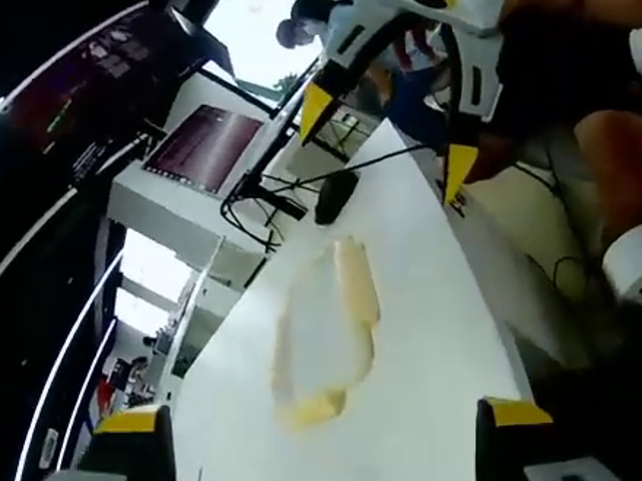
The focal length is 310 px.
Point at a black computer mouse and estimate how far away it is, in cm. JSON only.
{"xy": [339, 185], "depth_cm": 44.3}
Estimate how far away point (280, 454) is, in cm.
27.1
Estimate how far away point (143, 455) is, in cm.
6.8
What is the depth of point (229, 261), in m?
4.200
